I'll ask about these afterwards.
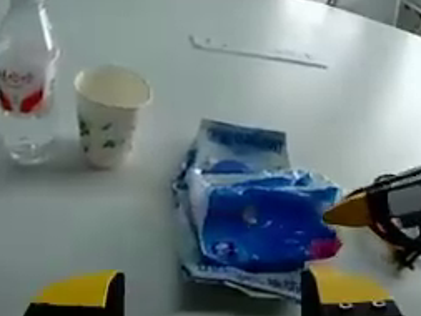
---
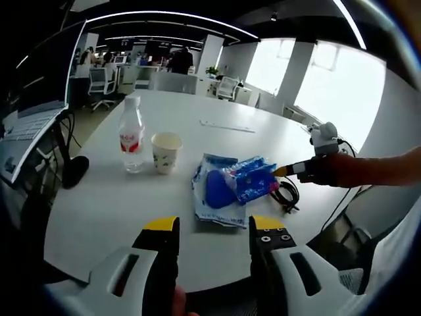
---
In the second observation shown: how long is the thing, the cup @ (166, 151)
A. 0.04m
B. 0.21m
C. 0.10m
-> C
